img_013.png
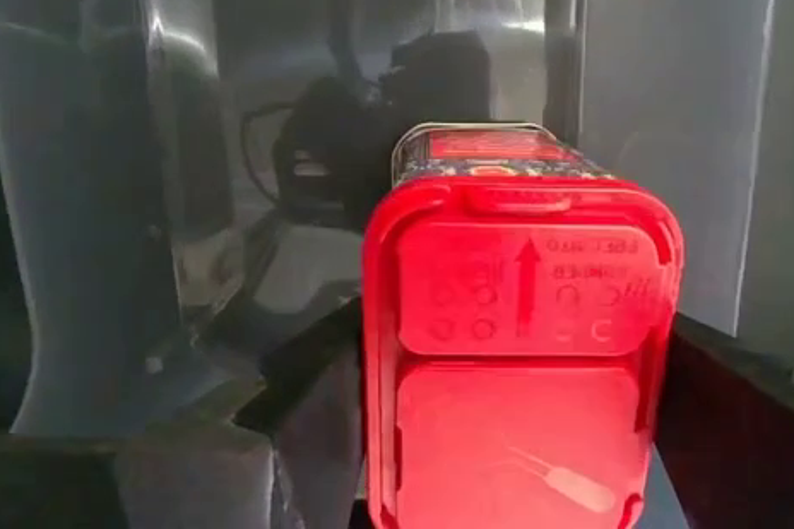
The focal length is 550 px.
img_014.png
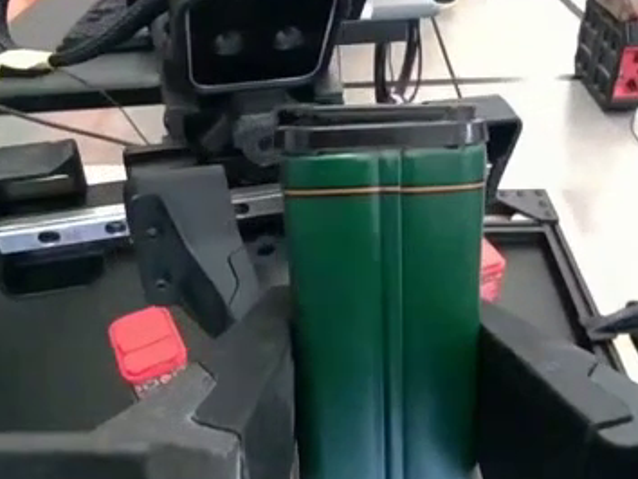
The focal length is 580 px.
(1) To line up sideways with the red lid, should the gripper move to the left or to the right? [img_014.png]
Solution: left
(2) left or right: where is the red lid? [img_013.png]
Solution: right
